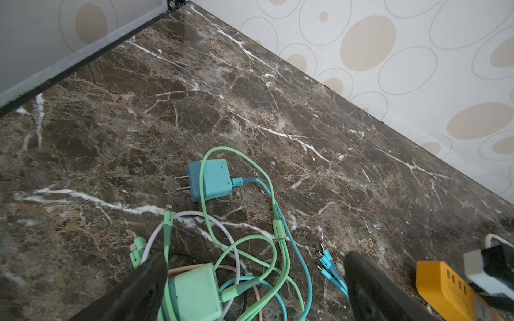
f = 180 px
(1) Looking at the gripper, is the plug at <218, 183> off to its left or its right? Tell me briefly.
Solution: left
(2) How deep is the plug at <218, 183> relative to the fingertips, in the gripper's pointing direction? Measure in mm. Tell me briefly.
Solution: 116 mm ahead.
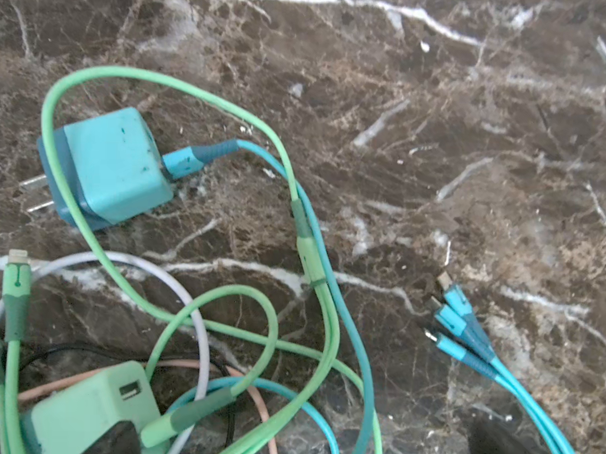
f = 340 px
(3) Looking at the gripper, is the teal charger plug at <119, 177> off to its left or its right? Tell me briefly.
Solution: left
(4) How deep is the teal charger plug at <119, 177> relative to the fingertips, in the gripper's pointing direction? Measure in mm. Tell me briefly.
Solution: 86 mm ahead.
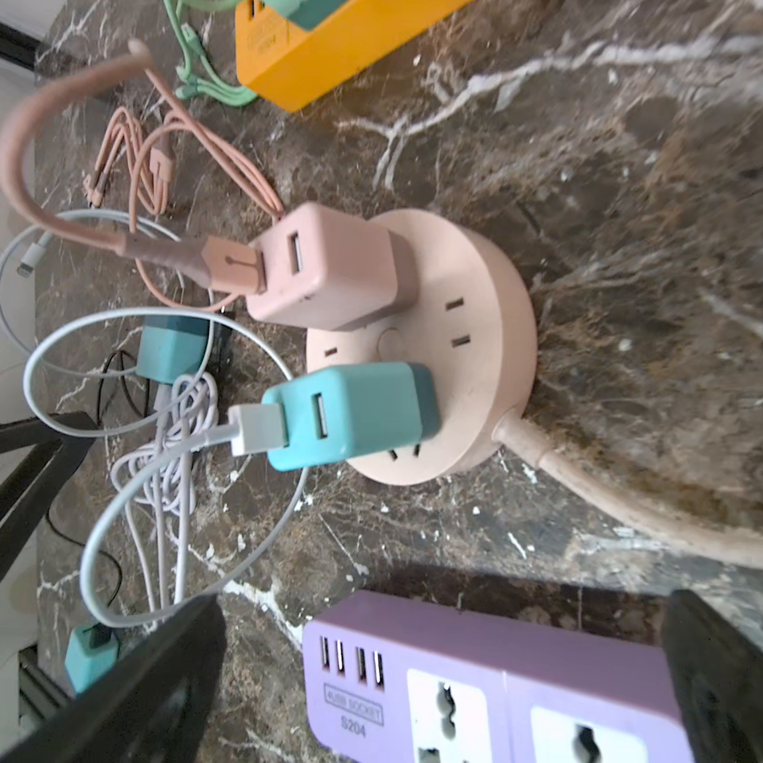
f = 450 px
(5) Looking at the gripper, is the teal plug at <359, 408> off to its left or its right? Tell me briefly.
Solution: left
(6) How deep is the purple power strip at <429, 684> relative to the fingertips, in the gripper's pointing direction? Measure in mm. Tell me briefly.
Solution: 31 mm ahead.
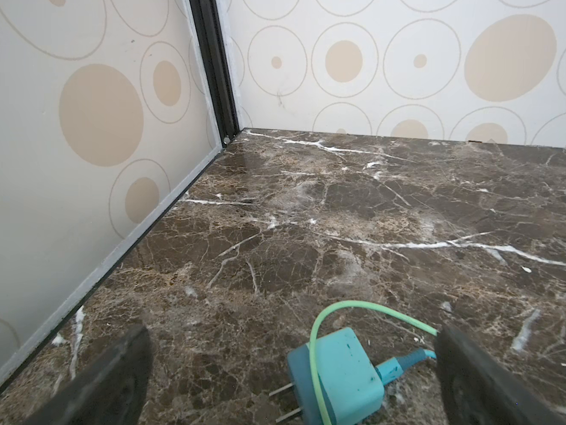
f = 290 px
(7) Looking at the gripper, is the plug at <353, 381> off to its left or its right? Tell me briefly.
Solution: right
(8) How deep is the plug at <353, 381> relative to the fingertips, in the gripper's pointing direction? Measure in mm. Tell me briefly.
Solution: 37 mm ahead.
